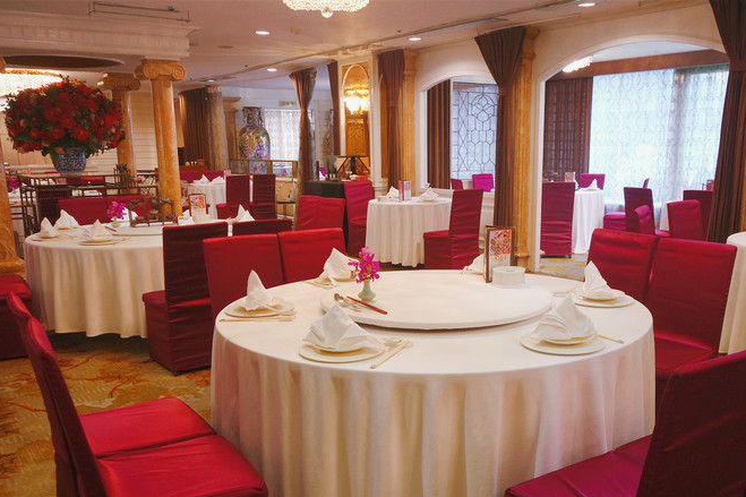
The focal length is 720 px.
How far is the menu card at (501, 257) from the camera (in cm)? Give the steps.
Opposite edges: (490, 226), (489, 282)
Actual size ≈ 26.5 cm
Apparent size = sqrt((490 - 489)^2 + (282 - 226)^2) = 56 px
Depth = focal length * actual size / apparent size = 720 * 26.5 / 56 = 340.7 cm
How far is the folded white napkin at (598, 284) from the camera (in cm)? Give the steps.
Opposite edges: (586, 264), (614, 299)
Actual size ≈ 19.1 cm
Apparent size = sqrt((614 - 586)^2 + (299 - 264)^2) = 45 px
Depth = focal length * actual size / apparent size = 720 * 19.1 / 45 = 305.6 cm
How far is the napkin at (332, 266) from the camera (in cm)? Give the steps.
Opposite edges: (335, 248), (319, 282)
Actual size ≈ 18.8 cm
Apparent size = sqrt((335 - 319)^2 + (282 - 248)^2) = 38 px
Depth = focal length * actual size / apparent size = 720 * 18.8 / 38 = 356.2 cm
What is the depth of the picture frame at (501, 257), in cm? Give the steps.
Opposite edges: (490, 226), (489, 282)
Actual size ≈ 26.5 cm
Apparent size = sqrt((490 - 489)^2 + (282 - 226)^2) = 56 px
Depth = focal length * actual size / apparent size = 720 * 26.5 / 56 = 340.7 cm
